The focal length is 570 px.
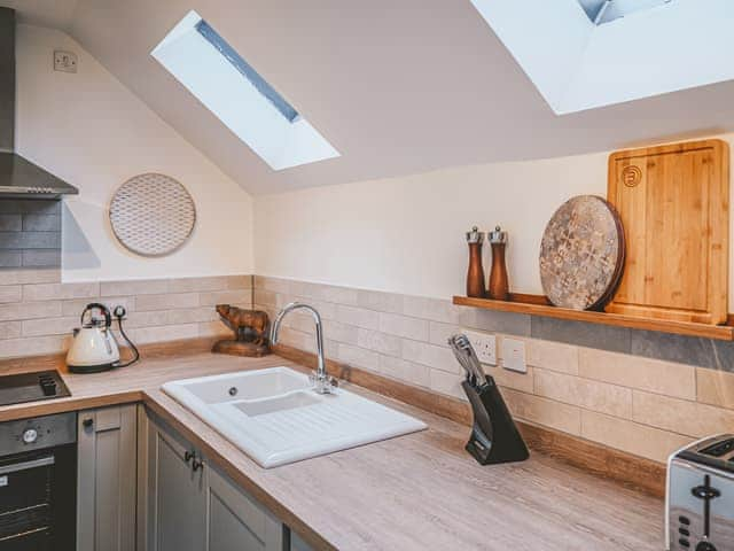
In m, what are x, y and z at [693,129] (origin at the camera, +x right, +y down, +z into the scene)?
(0.69, -0.31, 1.21)

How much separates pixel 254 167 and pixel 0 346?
1331 mm

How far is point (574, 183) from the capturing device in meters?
1.48

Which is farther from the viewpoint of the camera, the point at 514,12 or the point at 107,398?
the point at 107,398

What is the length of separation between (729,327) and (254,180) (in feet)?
7.37

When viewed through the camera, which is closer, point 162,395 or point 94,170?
point 162,395

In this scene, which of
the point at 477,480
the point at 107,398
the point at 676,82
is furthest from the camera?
the point at 107,398

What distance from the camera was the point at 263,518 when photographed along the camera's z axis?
1401 mm

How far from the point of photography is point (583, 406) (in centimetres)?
146

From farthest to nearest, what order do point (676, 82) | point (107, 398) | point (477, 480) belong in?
point (107, 398) > point (477, 480) > point (676, 82)

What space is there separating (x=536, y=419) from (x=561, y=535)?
0.47 metres

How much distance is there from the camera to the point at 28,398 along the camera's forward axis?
6.70ft

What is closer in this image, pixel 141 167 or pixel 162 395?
pixel 162 395

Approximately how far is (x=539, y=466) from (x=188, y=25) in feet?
6.62

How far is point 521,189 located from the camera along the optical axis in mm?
1611

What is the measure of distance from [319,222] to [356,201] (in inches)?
11.7

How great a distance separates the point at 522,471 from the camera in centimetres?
145

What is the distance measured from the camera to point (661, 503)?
4.13 ft

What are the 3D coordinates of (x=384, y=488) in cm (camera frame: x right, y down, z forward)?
(4, 50, 136)

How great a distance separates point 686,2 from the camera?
3.99 feet

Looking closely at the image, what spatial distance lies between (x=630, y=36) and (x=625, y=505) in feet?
3.45

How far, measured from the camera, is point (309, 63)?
5.86 feet

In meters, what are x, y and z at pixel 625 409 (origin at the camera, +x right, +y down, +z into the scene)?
(0.61, 0.32, 1.36)
